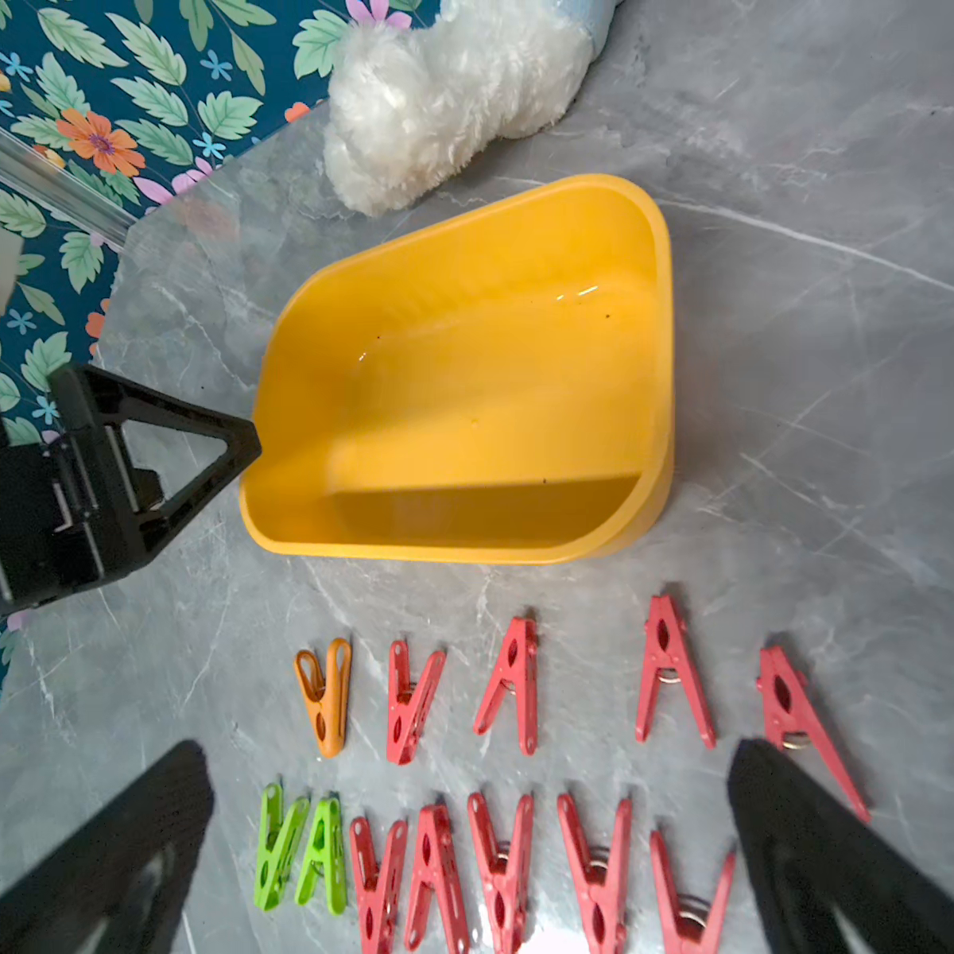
Query: Looking down from my wrist, is the red clothespin at pixel column 791, row 717 off to my left?
Result: No
Query: How far does the hand need to go straight ahead to be even with the yellow box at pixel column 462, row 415?
Result: Roughly 23.4 cm
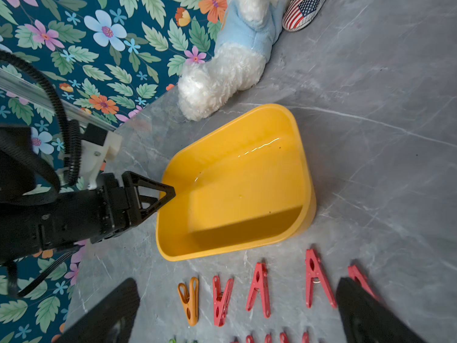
Query: Looking down from my wrist, is the yellow box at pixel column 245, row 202 off to my left?
Result: No
Query: How far does the hand need to go straight ahead to be even with the yellow box?
Result: Roughly 19.8 cm
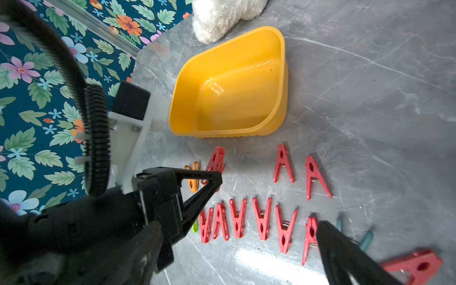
Query: Looking down from my wrist, is the red clothespin at pixel column 421, row 263 off to my left?
Result: No
Query: How far does the hand need to go straight ahead to be even with the yellow box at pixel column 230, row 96?
Result: Roughly 27.9 cm
